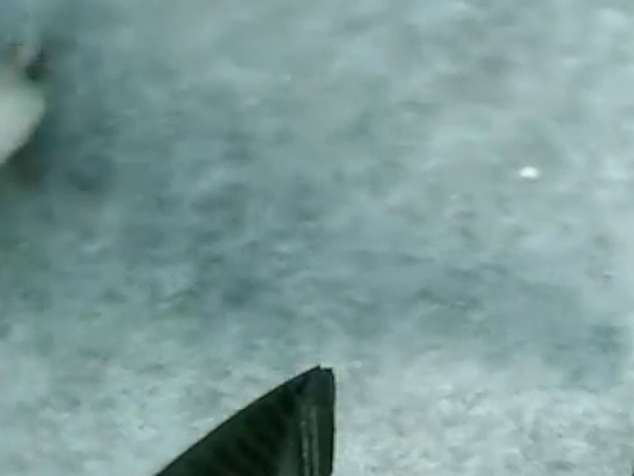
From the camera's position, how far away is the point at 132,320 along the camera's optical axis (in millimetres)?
128

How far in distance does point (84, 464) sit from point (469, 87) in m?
0.106

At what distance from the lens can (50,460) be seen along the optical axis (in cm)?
14.4

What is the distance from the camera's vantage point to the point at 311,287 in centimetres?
12.1

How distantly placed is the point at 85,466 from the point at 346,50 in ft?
0.324

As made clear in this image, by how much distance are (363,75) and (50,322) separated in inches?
2.85

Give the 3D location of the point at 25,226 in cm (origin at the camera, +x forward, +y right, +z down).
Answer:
(12.2, -4.9, -0.2)

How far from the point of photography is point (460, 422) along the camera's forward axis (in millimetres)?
129

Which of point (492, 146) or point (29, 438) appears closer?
point (492, 146)

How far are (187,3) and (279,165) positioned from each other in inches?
1.07

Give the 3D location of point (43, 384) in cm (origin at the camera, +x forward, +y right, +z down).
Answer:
(13.6, -5.2, 2.8)

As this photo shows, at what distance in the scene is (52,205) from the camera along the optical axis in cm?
12.0

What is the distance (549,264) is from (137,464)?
9.1cm

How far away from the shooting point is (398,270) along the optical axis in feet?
0.386

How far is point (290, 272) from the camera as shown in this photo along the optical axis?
120mm

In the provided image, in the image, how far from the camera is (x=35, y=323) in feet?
0.427

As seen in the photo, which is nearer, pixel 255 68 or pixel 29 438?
pixel 255 68

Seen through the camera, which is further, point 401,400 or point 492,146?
point 401,400

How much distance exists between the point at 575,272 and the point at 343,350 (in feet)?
0.144

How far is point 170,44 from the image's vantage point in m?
0.107

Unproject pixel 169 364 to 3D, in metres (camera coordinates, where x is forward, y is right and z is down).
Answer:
(0.131, -0.027, 0.024)
